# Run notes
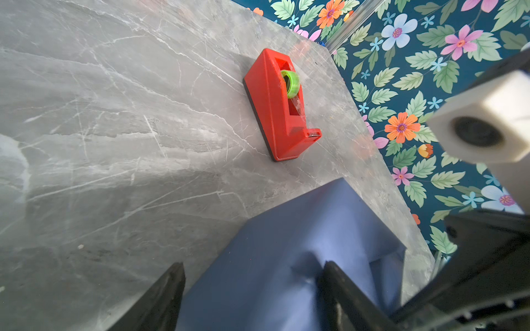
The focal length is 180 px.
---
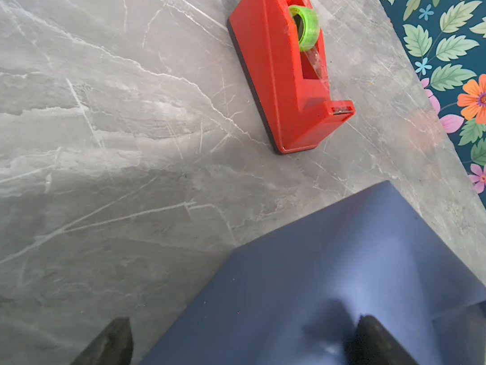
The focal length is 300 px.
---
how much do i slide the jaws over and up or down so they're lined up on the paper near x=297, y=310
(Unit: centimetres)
1.8 centimetres to the right, then 0.6 centimetres up.
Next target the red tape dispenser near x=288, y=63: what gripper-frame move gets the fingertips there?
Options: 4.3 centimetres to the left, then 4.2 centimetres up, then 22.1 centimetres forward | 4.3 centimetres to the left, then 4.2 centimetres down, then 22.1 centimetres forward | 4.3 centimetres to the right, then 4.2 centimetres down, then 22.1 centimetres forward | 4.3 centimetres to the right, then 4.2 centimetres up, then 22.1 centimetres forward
4.3 centimetres to the right, then 4.2 centimetres up, then 22.1 centimetres forward
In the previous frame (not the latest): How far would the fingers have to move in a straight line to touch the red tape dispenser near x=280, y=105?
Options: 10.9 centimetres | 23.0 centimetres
23.0 centimetres
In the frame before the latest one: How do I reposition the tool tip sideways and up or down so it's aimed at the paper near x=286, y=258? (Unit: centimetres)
1.8 centimetres to the right, then 0.5 centimetres up.
